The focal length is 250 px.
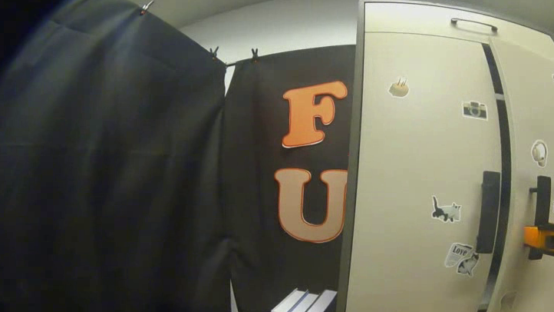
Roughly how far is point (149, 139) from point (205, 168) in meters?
0.31

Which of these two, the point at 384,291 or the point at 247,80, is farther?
the point at 247,80

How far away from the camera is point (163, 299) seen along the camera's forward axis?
67.5cm

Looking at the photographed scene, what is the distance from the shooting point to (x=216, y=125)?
111.6cm

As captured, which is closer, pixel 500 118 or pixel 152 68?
pixel 500 118

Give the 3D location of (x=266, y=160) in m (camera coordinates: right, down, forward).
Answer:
(-0.044, 0.022, 1.035)

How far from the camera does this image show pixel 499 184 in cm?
25.2

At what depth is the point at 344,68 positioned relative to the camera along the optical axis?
0.97 meters

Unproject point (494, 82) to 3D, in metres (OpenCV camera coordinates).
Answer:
(0.381, -0.189, 0.308)

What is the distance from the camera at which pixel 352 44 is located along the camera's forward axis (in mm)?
1030

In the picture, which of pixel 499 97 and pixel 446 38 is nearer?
pixel 499 97

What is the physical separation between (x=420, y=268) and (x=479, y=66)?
17.87 inches

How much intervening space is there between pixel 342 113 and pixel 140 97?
75.2 cm

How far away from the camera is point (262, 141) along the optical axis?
1.06 meters

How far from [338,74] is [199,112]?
0.61 m

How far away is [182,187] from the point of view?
2.896ft

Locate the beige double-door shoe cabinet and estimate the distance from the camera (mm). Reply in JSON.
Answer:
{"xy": [380, 152], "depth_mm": 378}

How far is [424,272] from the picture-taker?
30.2cm
